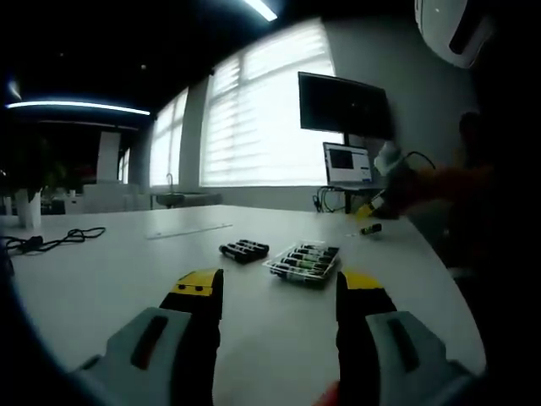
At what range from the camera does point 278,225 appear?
0.619 metres

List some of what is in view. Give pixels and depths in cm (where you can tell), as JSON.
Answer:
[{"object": "shallow clear plastic box", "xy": [305, 261]}, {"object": "small dark bottle", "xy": [369, 228]}, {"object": "wall-mounted dark monitor", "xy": [344, 105], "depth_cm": 94.0}, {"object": "black cable", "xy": [36, 243]}]

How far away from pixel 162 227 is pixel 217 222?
0.214m

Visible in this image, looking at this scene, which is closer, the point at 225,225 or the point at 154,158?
the point at 225,225

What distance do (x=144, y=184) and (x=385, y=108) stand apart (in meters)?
4.485

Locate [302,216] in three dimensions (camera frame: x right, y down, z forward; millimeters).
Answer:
(115, 66, 777)

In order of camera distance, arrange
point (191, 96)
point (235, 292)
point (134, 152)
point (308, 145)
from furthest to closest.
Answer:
point (134, 152) > point (191, 96) > point (308, 145) > point (235, 292)

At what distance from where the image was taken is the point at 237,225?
639 mm

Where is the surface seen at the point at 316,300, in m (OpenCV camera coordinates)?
(0.048, 0.117, 0.183)

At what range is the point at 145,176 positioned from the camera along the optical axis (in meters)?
3.311

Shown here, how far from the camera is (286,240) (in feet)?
1.444

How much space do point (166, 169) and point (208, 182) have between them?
4.451 feet

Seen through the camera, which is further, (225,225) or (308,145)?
(308,145)

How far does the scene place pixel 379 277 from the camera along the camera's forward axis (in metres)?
0.213

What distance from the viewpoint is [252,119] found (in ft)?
5.452

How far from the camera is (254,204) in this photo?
170.6 cm

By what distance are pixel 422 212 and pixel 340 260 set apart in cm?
93.0

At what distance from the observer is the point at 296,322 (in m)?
0.146
